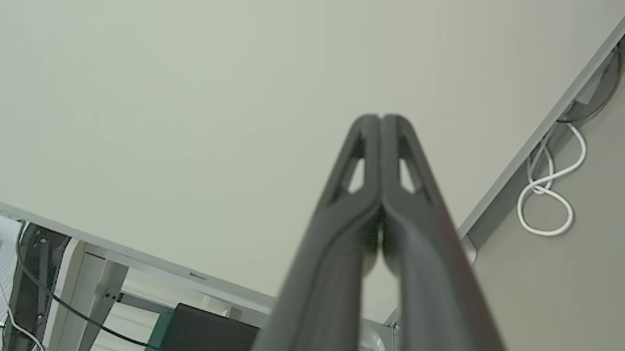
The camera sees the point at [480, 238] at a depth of 1015 millimeters.
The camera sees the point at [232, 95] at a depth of 824 millimeters.
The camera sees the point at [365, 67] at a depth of 770 millimeters.
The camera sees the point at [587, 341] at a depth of 665 millimeters.
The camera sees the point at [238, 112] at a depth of 842 millimeters.
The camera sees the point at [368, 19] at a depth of 721 millimeters.
